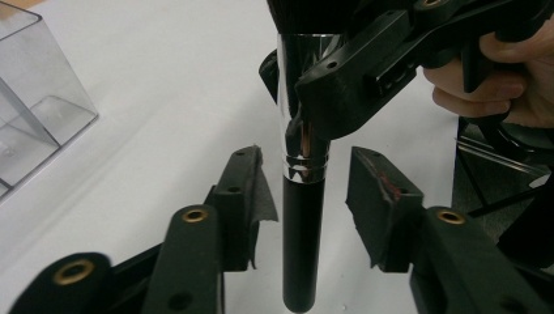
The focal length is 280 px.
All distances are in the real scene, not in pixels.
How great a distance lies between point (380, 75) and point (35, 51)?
8.32 inches

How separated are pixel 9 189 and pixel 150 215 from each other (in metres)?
0.099

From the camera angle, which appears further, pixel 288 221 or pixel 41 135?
pixel 41 135

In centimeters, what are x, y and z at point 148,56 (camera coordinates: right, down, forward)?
(-13.8, -10.8, 30.2)

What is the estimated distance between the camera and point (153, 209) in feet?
0.657

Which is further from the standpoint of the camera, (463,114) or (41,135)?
(41,135)

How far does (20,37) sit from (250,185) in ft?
0.611

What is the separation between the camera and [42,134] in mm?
202

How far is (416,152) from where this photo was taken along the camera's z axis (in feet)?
0.825

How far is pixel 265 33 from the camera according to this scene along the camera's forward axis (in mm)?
350

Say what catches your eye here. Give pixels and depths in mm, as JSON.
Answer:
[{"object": "glossy black handle", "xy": [301, 249], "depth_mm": 114}]

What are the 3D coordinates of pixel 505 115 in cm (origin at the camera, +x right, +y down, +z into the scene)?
(12.9, -2.4, 16.0)

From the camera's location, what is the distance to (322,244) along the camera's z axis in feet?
0.643

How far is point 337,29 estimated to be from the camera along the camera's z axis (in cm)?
7.7

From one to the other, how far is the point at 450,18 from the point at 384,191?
0.056 metres

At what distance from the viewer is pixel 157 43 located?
1.041 ft

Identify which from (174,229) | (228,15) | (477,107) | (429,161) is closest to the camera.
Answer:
(174,229)

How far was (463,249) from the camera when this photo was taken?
59 mm
